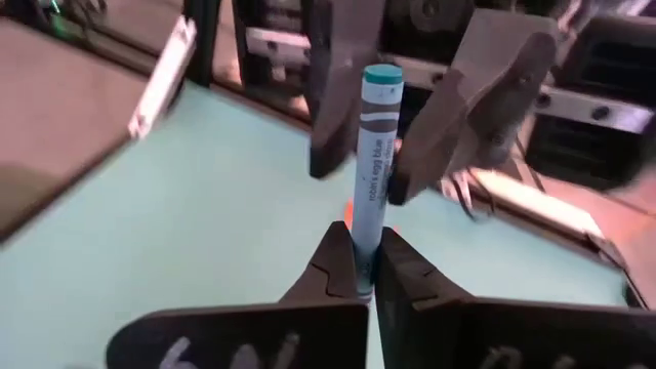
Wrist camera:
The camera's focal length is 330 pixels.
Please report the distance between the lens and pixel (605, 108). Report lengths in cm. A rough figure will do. 13 cm.
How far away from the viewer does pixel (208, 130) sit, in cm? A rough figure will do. 43 cm.
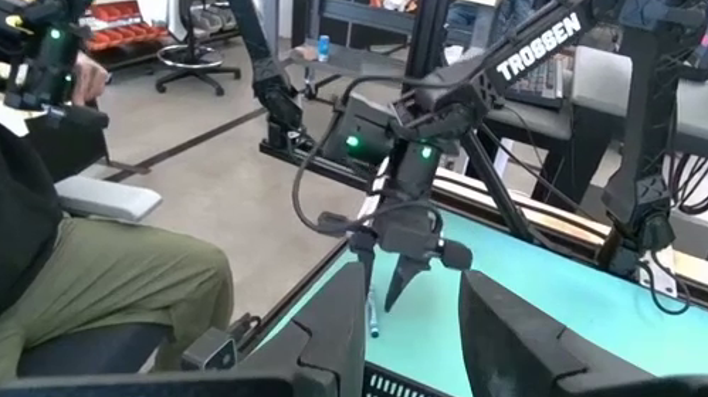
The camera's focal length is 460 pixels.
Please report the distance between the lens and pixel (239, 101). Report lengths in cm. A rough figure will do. 321 cm.
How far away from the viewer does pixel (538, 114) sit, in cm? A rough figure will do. 109 cm.
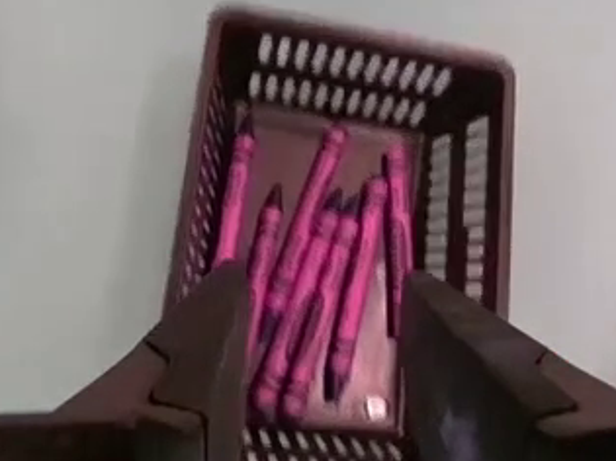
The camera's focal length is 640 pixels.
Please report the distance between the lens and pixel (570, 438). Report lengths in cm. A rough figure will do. 6 cm.
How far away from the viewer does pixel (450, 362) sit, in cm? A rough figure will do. 8 cm.
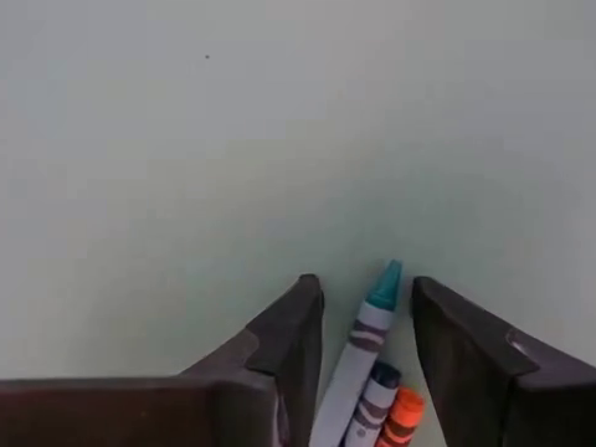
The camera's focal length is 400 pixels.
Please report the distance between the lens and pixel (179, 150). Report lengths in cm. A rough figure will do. 11 cm.
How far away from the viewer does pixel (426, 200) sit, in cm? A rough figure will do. 11 cm.
